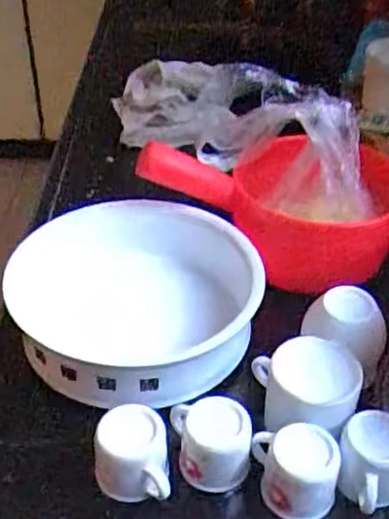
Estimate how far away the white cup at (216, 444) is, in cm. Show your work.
Endpoints: (212, 396), (212, 493)
True size ≈ 7.3 cm
Size in the image = 493 - 396 = 97 px
Focal length ≈ 650 px
Depth = focal length * true size / size in the image = 650 * 7.3 / 97 = 48.9 cm
